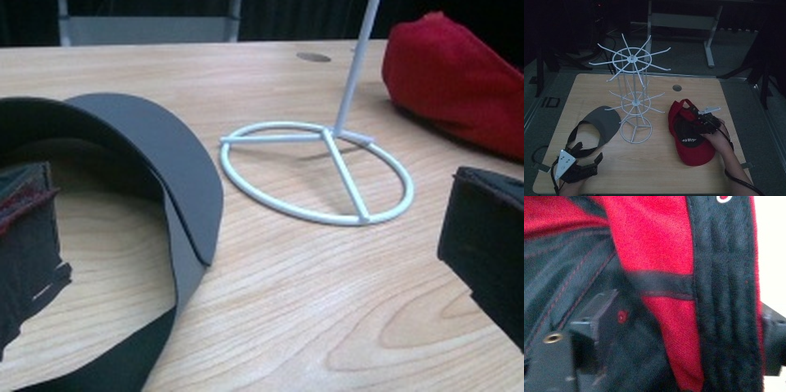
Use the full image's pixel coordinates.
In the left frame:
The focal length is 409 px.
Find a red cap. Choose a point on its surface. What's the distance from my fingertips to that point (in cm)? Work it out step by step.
Where the fingertips would meet: at (245, 194), depth ≈ 11.4 cm
Red cap: at (490, 100), depth ≈ 32.4 cm
Ahead = object depth − fingertip depth = 32.4 − 11.4 = 21.0 cm
Right of the fingertips ≈ 21.5 cm
Down from the fingertips ≈ -6.1 cm
Straight-line distance = √(ahead² + right² + down²) = √(21.0² + 21.5² + (-6.1)²) = 30.7 cm
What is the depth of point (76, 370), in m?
0.148
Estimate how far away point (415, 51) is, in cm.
36.1
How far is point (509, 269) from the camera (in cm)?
7.5
